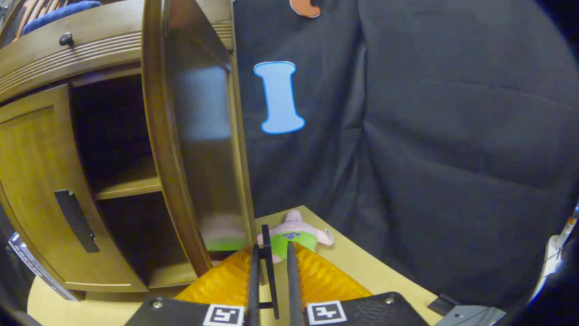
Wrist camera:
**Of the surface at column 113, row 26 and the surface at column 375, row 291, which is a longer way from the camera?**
The surface at column 375, row 291

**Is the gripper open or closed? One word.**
Closed

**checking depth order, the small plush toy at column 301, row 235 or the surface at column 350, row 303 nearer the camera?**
The surface at column 350, row 303

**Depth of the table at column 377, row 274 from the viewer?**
Approx. 51 centimetres

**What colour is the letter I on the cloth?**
Light blue

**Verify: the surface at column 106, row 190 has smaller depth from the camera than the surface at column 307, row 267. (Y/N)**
N

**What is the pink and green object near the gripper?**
It looks like a pink starfish-shaped plush toy with green shorts.

